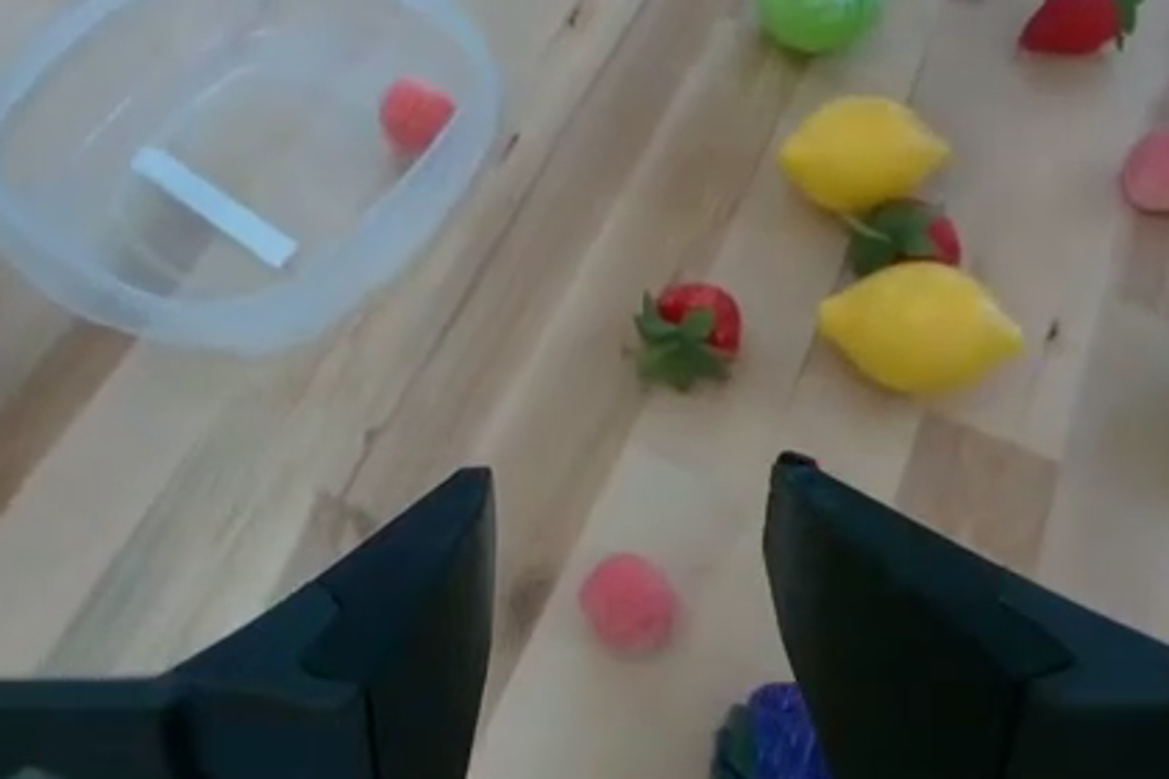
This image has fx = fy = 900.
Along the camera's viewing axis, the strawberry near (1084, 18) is 36.5 cm out.
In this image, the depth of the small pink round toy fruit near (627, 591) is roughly 26.3 cm.
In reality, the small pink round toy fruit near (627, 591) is 2.6 cm wide.
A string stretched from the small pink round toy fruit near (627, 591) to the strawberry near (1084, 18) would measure 30.2 cm.
